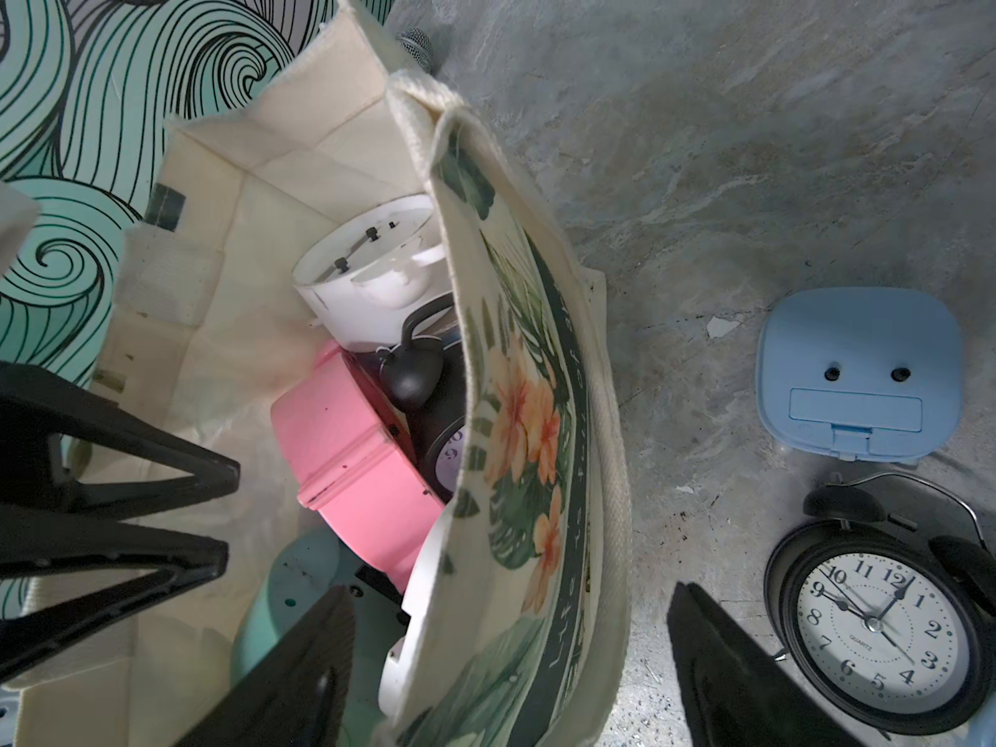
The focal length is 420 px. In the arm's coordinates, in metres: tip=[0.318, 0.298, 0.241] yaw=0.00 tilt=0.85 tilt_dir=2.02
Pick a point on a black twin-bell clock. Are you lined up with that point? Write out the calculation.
Black twin-bell clock: at (875, 625)
Going straight down, the gripper lands at: (653, 535)
Offset right in the picture ≈ 0.112 m
Offset up in the picture ≈ -0.036 m
Picture right, in the arm's axes = (cos(yaw), sin(yaw)) = (cos(0.00), sin(0.00)) = (1.000, 0.000)
Picture up, in the arm's axes = (-sin(yaw), cos(yaw)) = (0.000, 1.000)
Move = offset right × picture right + offset up × picture up = 0.112 × (1.000, 0.000) + (-0.036) × (0.000, 1.000) = (0.112, -0.036) m
Target = tip + move = (0.318, 0.298) + (0.112, -0.036) = (0.430, 0.262) m
Length of the move = √(0.112² + (-0.036)²) = 0.118 m
Lined up (within 0.02 m)? 0.118 ≥ 0.02, so no
